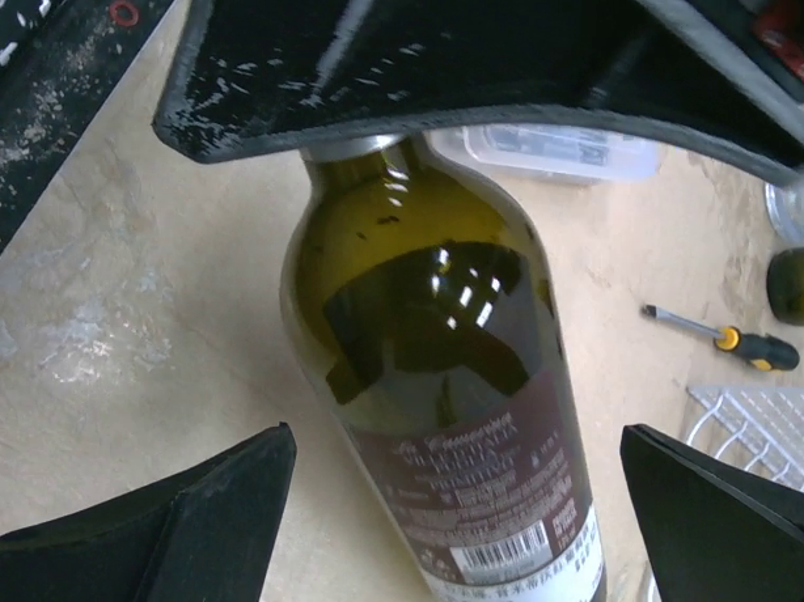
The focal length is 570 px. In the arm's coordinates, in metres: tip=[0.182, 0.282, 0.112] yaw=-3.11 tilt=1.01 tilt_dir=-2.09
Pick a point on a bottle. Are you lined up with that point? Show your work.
Bottle: pixel (419, 310)
Going straight down, the gripper lands at: (456, 434)
Error right in the image ≈ -0.021 m
Error up in the image ≈ 0.031 m
Image right, in the arm's axes = (cos(yaw), sin(yaw)) = (cos(-3.11), sin(-3.11)) = (-1.000, -0.032)
Image up, in the arm's axes = (-sin(yaw), cos(yaw)) = (0.032, -1.000)
Move = error right × image right + error up × image up = -0.021 × (-1.000, -0.032) + 0.031 × (0.032, -1.000) = (0.022, -0.030) m
New position = tip + move = (0.182, 0.282) + (0.022, -0.030) = (0.204, 0.252) m
Distance to move = √(0.022² + (-0.030)²) = 0.037 m
Lined up (within 0.02 m)? 0.037 ≥ 0.02, so no
